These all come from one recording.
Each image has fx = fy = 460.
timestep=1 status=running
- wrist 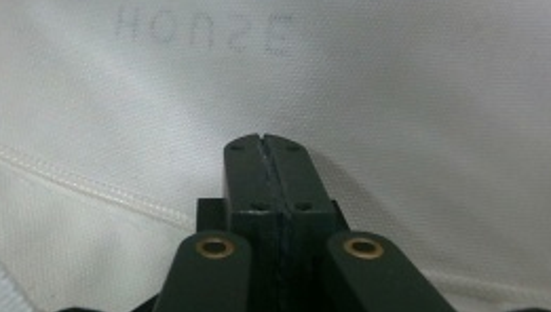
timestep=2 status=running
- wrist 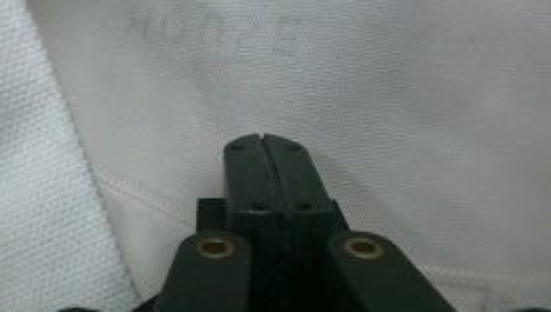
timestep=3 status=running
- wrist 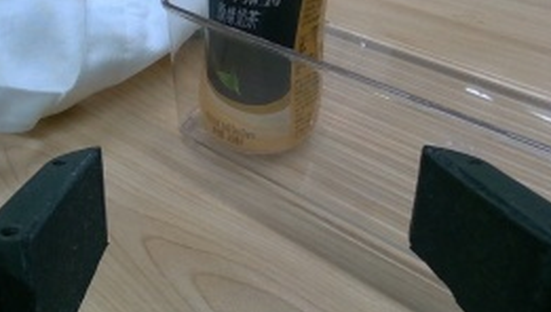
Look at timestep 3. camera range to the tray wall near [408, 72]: 0.30 m
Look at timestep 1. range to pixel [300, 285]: 0.08 m
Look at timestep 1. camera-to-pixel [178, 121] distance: 0.12 m
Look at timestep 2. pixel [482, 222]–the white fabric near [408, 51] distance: 0.04 m
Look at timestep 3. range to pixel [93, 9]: 0.24 m
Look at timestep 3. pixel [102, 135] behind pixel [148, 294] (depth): 0.06 m
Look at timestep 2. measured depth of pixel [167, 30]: 0.12 m
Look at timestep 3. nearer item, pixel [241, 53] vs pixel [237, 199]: Pixel [241, 53]
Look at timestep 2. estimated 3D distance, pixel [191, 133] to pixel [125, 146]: 0.02 m
